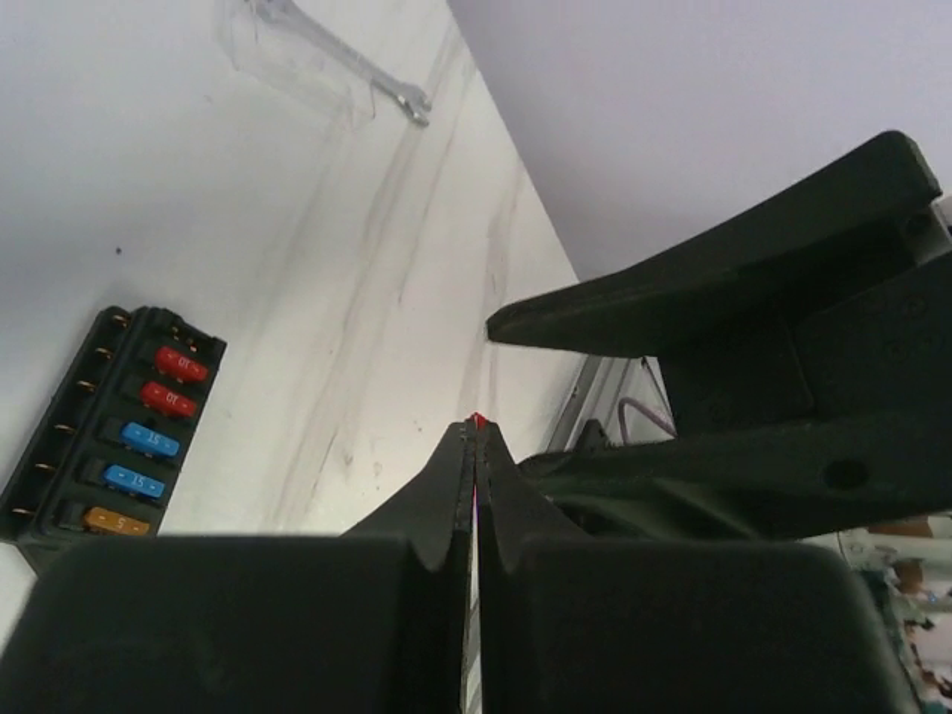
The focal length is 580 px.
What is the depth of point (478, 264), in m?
0.492
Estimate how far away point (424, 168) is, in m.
0.461
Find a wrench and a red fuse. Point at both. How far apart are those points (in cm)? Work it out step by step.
Wrench: pixel (418, 100), depth: about 47.0 cm
Red fuse: pixel (170, 363), depth: about 22.0 cm
Difference in the image plane: about 22.3 cm
Depth difference = 47.0 - 22.0 = 25.0 cm
Distance = sqrt(difference in the image plane^2 + depth difference^2) = sqrt(22.3^2 + 25.0^2) = 33.5 cm
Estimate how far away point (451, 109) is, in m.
0.518
